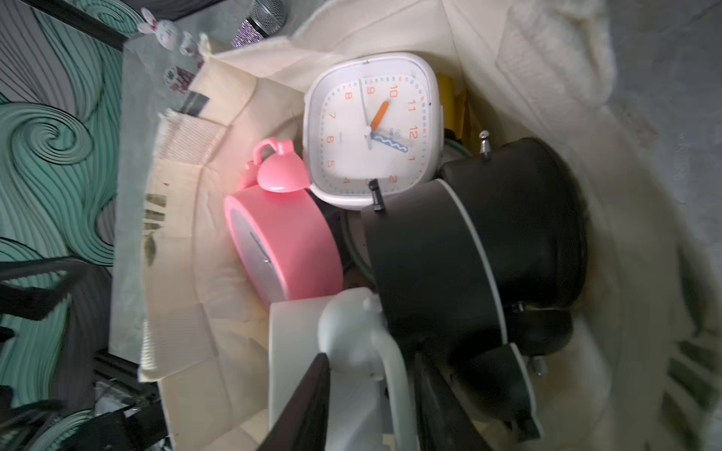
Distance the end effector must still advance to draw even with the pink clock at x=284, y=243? 7cm in the pointing direction.
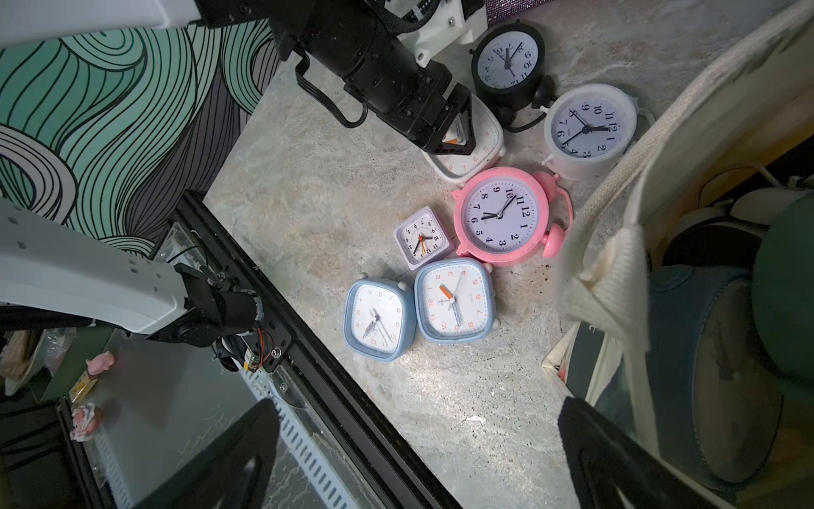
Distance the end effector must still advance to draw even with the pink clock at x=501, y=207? 27cm in the pointing direction.
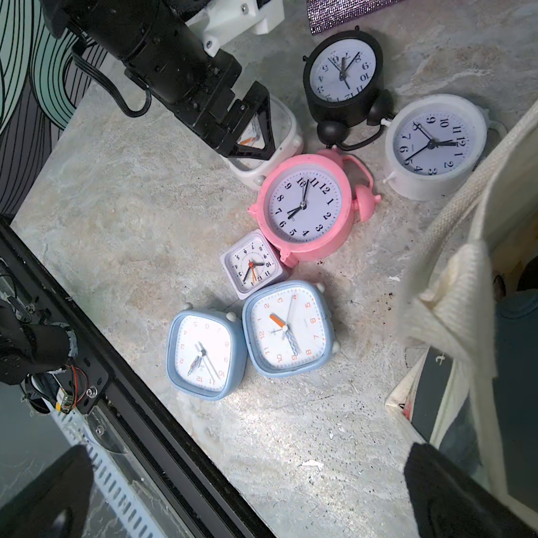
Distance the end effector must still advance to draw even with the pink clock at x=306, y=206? 30cm in the pointing direction.
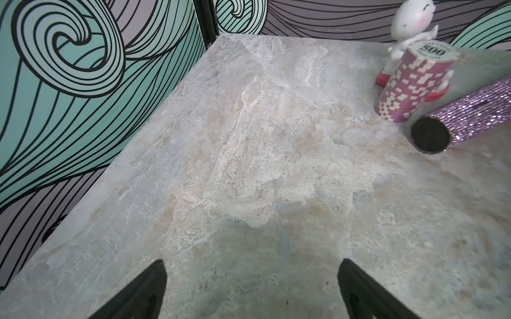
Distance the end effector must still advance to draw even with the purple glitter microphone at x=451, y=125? 10cm in the pointing direction.
